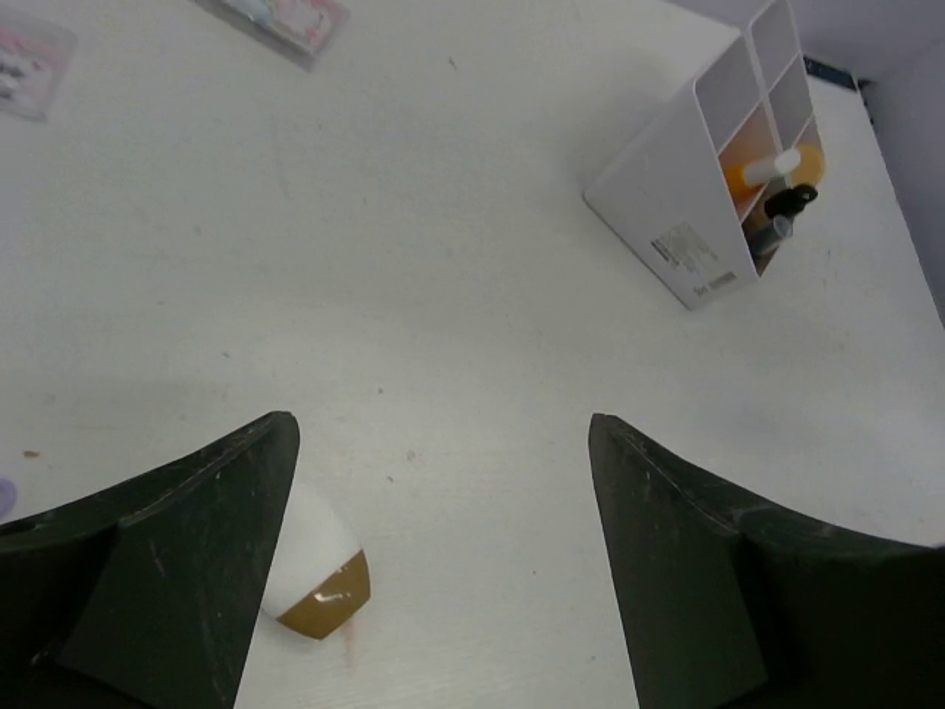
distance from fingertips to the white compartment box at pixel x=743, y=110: 42 cm
